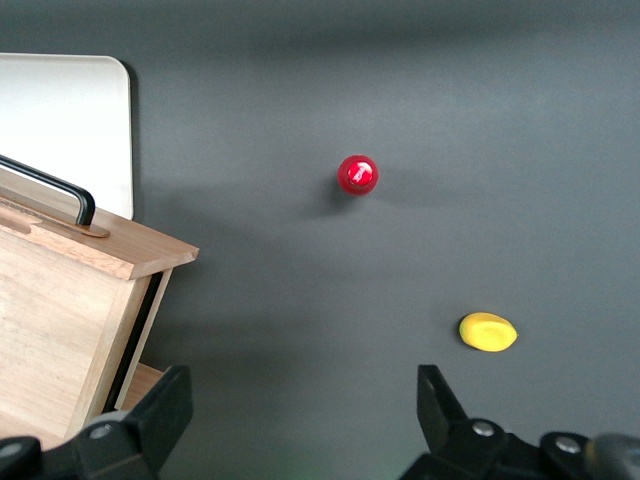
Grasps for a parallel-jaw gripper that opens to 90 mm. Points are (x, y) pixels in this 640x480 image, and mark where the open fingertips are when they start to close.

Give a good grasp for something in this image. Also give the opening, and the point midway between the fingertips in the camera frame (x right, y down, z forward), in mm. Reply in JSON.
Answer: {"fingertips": [[482, 354], [490, 302]], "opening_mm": 87, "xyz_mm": [257, 140, 608]}

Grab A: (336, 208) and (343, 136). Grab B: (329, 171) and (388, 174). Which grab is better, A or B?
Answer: B

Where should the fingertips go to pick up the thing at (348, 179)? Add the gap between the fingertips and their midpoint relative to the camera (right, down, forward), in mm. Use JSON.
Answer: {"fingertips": [[341, 194], [375, 153]], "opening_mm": 63, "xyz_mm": [40, -79, 461]}

